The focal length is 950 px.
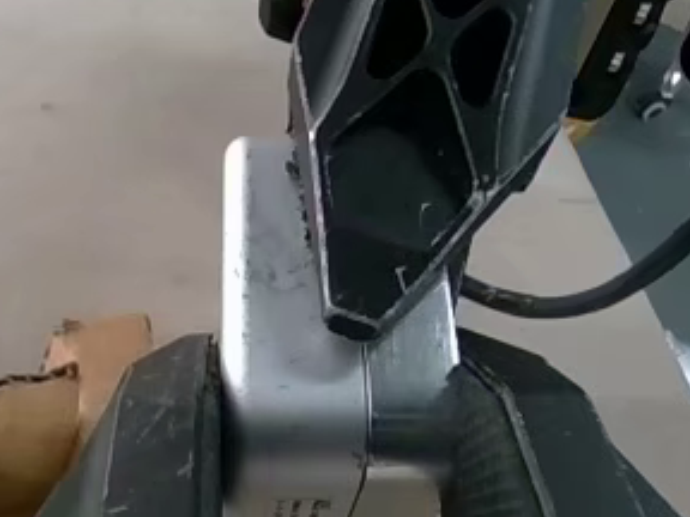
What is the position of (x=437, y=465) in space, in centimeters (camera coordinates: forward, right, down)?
(8.7, 0.8, 1.9)

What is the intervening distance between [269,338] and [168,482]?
2.2 centimetres

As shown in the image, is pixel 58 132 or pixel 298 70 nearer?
pixel 298 70

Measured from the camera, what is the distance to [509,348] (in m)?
0.091

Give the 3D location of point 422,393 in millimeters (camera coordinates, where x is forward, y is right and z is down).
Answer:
(87, 7, 12)

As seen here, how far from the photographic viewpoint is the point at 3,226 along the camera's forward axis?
0.740ft

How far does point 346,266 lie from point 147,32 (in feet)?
0.747

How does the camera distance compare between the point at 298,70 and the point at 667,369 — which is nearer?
the point at 298,70

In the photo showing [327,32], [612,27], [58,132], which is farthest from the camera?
[58,132]

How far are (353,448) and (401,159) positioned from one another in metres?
0.029

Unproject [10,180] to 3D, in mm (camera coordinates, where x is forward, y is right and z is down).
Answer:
(236, -86, -20)

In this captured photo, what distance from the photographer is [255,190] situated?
0.096m

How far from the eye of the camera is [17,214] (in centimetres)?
23.0

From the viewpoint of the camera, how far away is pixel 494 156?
3.70 inches

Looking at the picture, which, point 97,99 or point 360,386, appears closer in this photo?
point 360,386

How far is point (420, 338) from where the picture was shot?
89 millimetres

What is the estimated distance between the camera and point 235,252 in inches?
3.66

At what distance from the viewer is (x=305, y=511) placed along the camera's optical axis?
93 millimetres

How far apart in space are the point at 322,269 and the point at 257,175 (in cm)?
1.4

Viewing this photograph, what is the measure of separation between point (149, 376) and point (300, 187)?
0.026 meters

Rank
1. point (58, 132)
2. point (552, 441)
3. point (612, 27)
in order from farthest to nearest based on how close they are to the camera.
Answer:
1. point (58, 132)
2. point (612, 27)
3. point (552, 441)

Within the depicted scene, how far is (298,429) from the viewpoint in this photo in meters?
0.086
